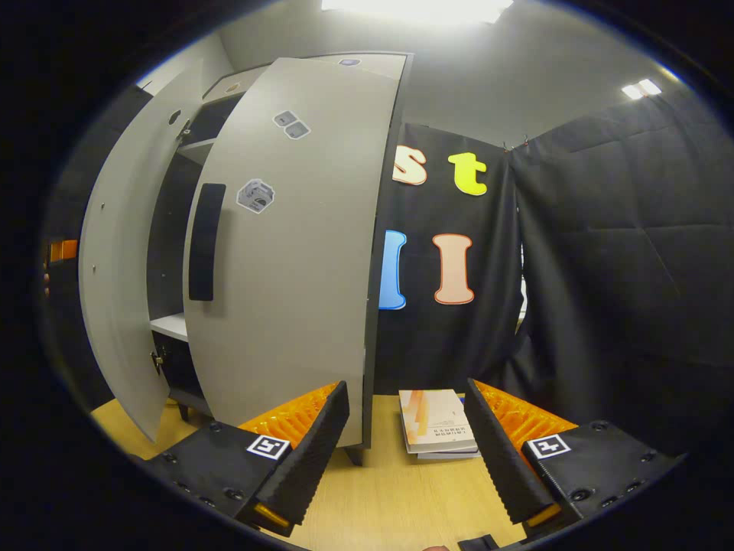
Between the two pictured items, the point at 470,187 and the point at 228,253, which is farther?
the point at 470,187

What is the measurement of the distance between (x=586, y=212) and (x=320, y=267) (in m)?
0.83

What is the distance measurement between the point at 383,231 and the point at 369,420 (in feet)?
1.14

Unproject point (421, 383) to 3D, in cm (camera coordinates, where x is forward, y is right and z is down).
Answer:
(86.4, 20.4, 48.5)

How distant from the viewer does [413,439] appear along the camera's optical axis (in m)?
0.41

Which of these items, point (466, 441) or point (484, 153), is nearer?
point (466, 441)

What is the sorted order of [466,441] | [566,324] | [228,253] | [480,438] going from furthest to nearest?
[566,324]
[466,441]
[228,253]
[480,438]

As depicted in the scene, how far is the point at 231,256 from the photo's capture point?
0.28 meters

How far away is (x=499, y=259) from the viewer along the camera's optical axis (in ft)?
2.91

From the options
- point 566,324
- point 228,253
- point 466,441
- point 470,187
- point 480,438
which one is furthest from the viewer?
point 470,187

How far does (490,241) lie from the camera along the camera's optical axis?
0.91 m

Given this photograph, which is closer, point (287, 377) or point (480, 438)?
point (480, 438)

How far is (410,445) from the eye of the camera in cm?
39.5

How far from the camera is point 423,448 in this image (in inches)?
15.59

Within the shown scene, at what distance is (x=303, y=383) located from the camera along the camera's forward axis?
31.6cm

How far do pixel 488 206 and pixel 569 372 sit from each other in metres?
0.83

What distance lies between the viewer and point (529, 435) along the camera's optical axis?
6.4cm

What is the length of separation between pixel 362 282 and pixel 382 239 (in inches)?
2.76

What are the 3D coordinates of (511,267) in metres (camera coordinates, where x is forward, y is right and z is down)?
(0.873, 0.591, -0.041)

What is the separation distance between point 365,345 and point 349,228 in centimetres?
18.4

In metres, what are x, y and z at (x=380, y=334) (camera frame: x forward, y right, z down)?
(0.830, 0.043, 0.232)

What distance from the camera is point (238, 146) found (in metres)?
0.27

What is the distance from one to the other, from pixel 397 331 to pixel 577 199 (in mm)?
852
